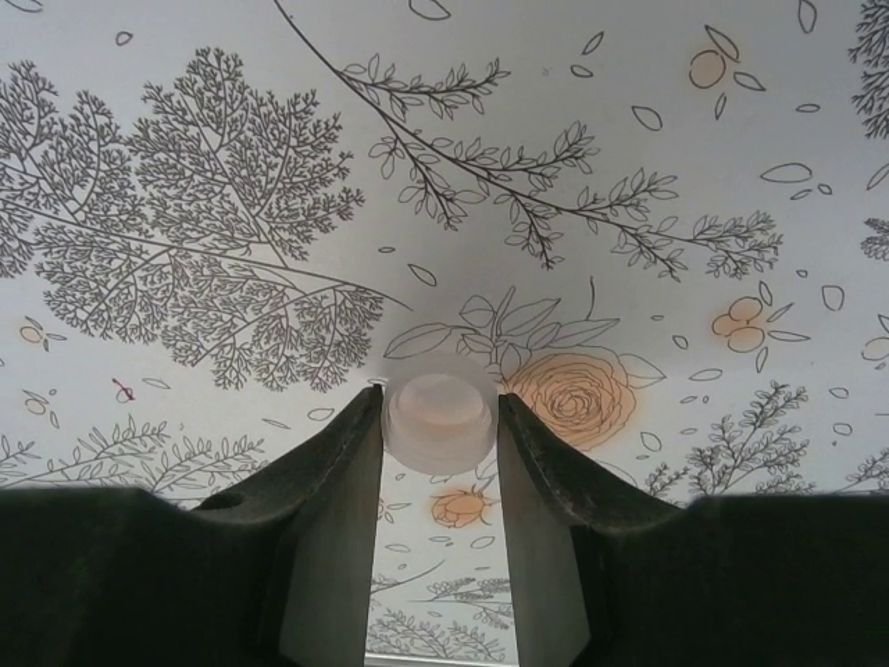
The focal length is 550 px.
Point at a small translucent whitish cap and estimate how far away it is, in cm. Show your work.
Location: (439, 402)
Opposite edges: (437, 474), (442, 354)
Size in the image = sqrt((442 - 437)^2 + (474 - 354)^2) = 120 px
True size: about 3.3 cm
Depth = focal length * true size / size in the image = 550 * 3.3 / 120 = 15.1 cm
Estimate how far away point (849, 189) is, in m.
0.125
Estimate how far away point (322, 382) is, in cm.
16.0
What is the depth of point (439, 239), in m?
0.135
